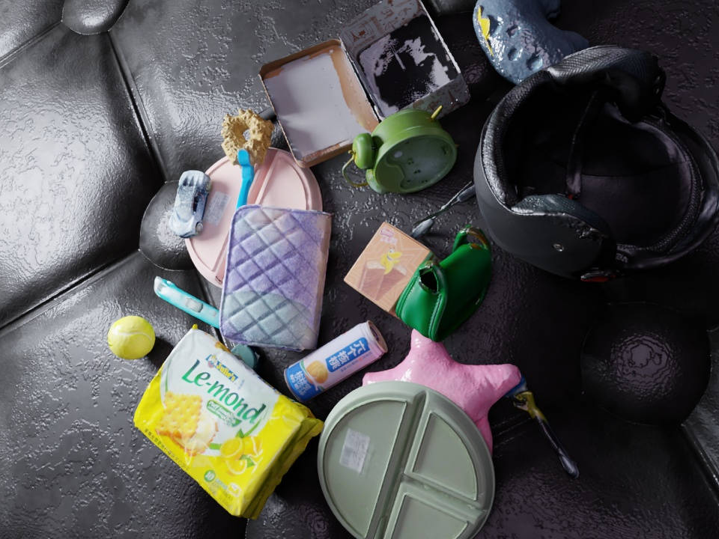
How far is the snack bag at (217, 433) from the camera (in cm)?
91.4
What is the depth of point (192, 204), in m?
1.01
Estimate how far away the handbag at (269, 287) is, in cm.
94.1
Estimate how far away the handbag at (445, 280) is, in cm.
85.4
